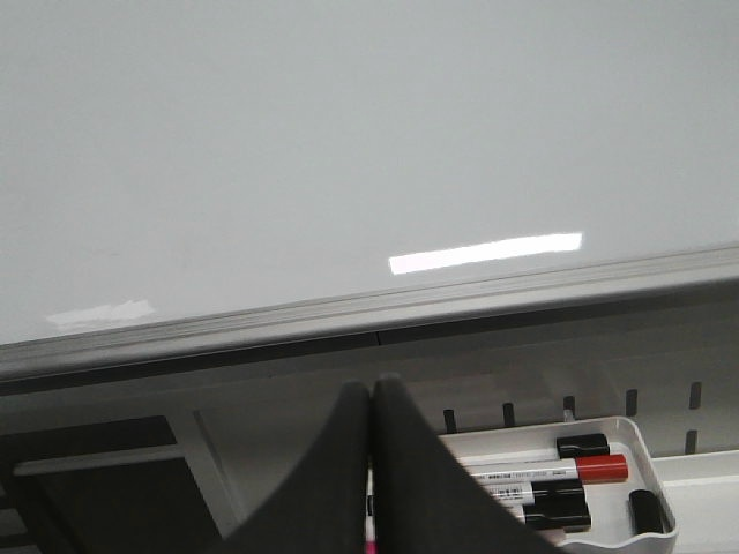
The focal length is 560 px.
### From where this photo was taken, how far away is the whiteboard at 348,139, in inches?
12.2 inches

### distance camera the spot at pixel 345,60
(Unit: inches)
12.2 inches

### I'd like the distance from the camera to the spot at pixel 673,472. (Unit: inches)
15.4 inches

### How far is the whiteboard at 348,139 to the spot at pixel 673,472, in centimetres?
31.6 centimetres

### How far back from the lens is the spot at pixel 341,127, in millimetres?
310 millimetres

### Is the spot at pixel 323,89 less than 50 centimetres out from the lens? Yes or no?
yes

